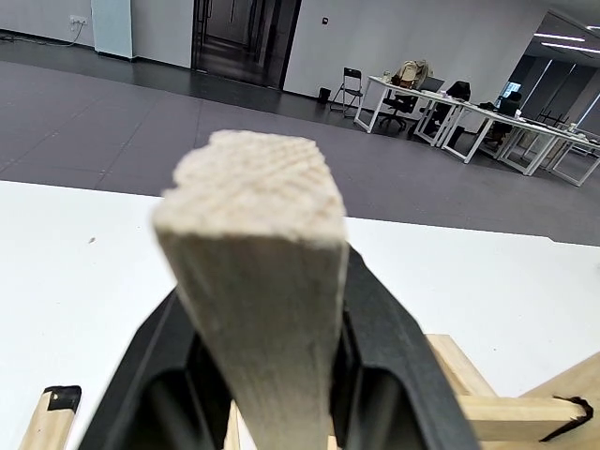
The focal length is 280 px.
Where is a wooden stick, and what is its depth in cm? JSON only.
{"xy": [47, 433], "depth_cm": 17.9}
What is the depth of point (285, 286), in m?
0.052
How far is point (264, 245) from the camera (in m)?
0.049
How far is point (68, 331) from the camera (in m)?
0.253
